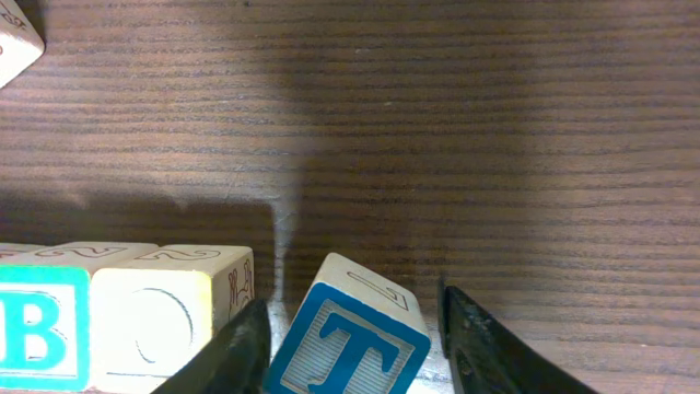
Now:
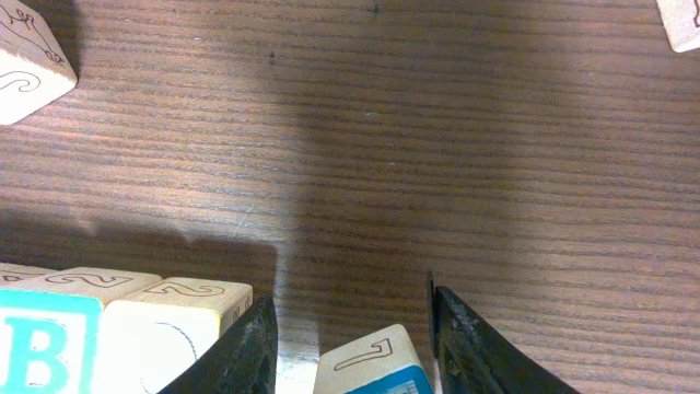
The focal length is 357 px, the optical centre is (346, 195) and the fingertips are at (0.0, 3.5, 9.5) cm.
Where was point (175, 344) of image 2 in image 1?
[168, 310]
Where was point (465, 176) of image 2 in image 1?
[472, 110]
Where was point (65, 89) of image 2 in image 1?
[32, 56]
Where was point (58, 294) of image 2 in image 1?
[43, 266]
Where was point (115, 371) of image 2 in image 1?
[111, 341]
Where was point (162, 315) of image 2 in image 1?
[151, 281]
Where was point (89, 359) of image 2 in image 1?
[83, 330]
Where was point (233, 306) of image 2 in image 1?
[228, 268]
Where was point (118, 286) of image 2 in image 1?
[109, 255]
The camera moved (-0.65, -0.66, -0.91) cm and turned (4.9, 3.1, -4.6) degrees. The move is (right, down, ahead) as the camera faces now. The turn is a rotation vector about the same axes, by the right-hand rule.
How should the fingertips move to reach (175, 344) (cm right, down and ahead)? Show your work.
Match in image 1: (168, 310)
Lens distortion: small
With the camera's turn undone = (168, 310) rotated by (-4.9, -3.1, 4.6) degrees = (127, 332)
Shift in x = 127 - 175 = -48 px
Pixels from centre = 127 - 346 = -219 px
Depth = (focal length * move right - pixels from centre * move ahead) / shift = (357 * (-0.65) - (-219) * (-0.91)) / (-48) = (-232.05 - 199.29) / (-48) = -431.34 / (-48) = 9.0 cm
Right of the camera = (x - centre x) * depth / focal length = (175 - 346) * 9.0 / 357 = -4.3 cm
Down from the camera = (y - centre y) * depth / focal length = (344 - 195) * 9.0 / 357 = 3.8 cm
From the fingertips = (right, down, depth) - fingertips = (-4.3, 3.8, 9.0) - (0.0, 3.5, 9.5) = (-4.3, 0.3, -0.5) cm
Between the fingers? maybe
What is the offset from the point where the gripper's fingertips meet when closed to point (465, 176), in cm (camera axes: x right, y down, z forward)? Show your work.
Match in image 1: (472, 110)
Lens distortion: small
With the camera's turn undone = (472, 110) rotated by (-4.9, -3.1, 4.6) degrees = (454, 152)
Shift in y = 152 - 176 = -24 px
Pixels from centre = 152 - 195 = -43 px
Depth = (focal length * move down - pixels from centre * move ahead) / shift = (357 * (-0.66) - (-43) * (-0.91)) / (-24) = (-235.62 - 39.13) / (-24) = -274.75 / (-24) = 11.4 cm
Right of the camera = (x - centre x) * depth / focal length = (465 - 346) * 11.4 / 357 = 3.8 cm
Down from the camera = (y - centre y) * depth / focal length = (176 - 195) * 11.4 / 357 = -0.6 cm
From the fingertips = (right, down, depth) - fingertips = (3.8, -0.6, 11.4) - (0.0, 3.5, 9.5) = (3.8, -4.1, 1.9) cm
Between the fingers? no
